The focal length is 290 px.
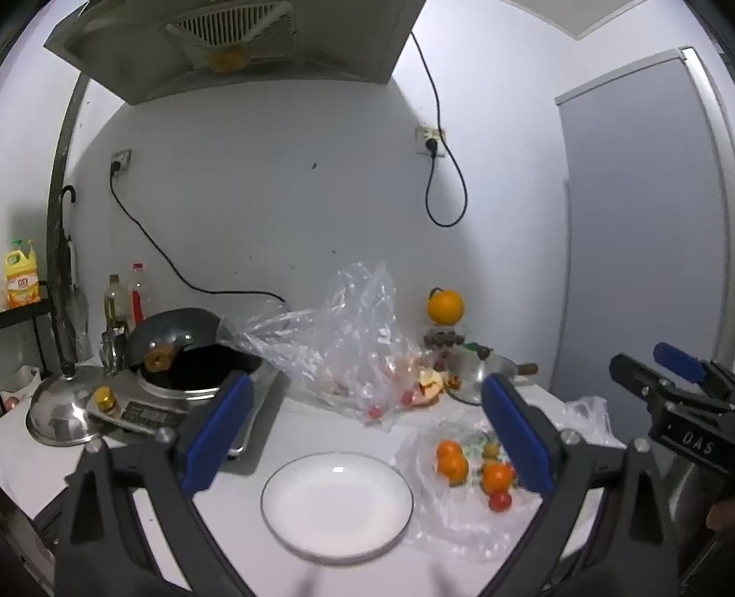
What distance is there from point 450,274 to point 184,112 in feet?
3.223

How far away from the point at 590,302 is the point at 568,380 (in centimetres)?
23.2

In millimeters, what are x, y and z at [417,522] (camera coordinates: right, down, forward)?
(59, 261, 258)

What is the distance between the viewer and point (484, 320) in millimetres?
864

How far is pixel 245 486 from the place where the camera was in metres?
0.306

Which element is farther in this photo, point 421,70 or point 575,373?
point 421,70

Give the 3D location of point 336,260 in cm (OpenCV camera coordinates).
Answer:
(-8.3, -10.2, 77.1)

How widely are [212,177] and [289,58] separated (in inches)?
16.74

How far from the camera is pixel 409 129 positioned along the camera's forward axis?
74.2cm

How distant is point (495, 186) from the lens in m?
0.806

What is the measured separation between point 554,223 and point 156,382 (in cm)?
120.8

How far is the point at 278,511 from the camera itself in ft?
0.845

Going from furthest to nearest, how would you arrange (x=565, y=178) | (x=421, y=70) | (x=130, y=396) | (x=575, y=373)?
(x=565, y=178), (x=421, y=70), (x=575, y=373), (x=130, y=396)

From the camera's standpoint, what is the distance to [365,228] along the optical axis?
76.9 centimetres

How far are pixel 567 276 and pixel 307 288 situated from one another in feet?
3.041

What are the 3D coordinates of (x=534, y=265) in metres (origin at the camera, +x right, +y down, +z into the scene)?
(0.572, -0.111, 0.866)

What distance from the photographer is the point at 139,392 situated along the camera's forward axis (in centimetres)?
35.7

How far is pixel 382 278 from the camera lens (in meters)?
0.548

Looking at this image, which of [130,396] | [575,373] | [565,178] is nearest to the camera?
[130,396]

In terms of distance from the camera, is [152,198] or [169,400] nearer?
[169,400]

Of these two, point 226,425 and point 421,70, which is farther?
point 421,70

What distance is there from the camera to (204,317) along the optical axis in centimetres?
55.6

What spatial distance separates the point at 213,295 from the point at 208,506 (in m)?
0.594
